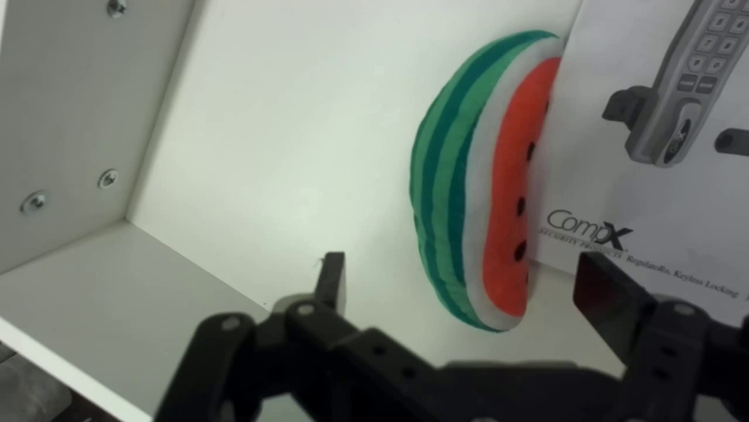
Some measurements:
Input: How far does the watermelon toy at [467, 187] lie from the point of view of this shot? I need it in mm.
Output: ~153 millimetres
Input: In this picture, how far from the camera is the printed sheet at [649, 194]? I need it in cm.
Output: ~18.9 centimetres
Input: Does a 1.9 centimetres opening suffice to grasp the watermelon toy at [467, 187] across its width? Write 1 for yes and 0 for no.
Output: 0
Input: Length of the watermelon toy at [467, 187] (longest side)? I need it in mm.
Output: ~119 millimetres
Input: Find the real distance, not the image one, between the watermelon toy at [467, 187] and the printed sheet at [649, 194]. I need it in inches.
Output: ~3.7 inches
